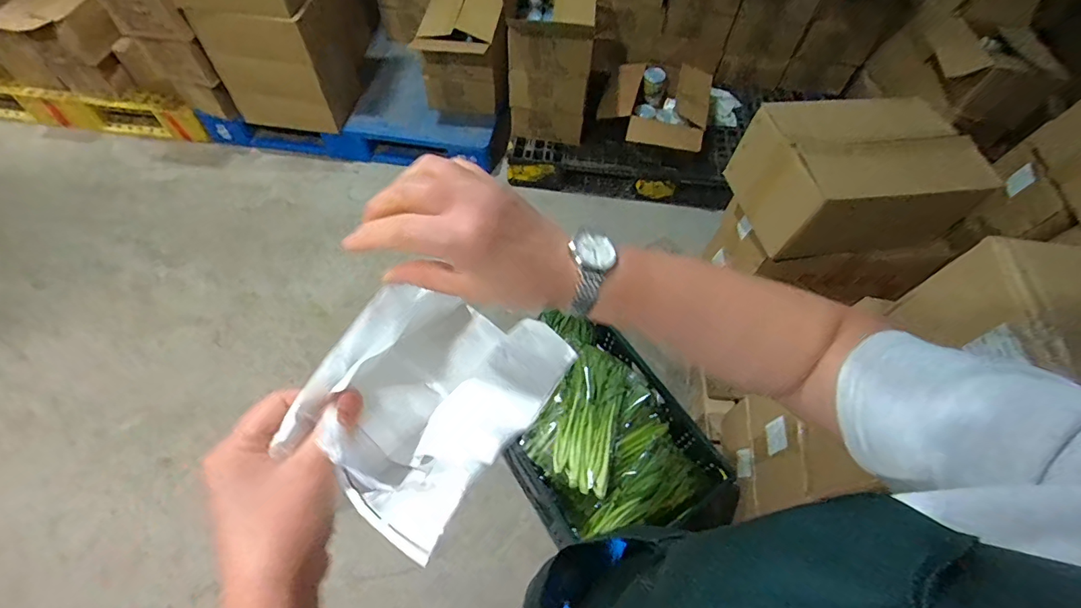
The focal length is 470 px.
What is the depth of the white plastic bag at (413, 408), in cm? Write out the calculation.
Endpoints: (539, 320), (380, 533)
Actual span ≈ 16.8 cm
Span in pixels = √((539 − 380)² + (533 − 320)²) = 266 px
Distance from the camera = focal length × actual span / span in pixels = 470 × 16.8 / 266 = 29.7 cm
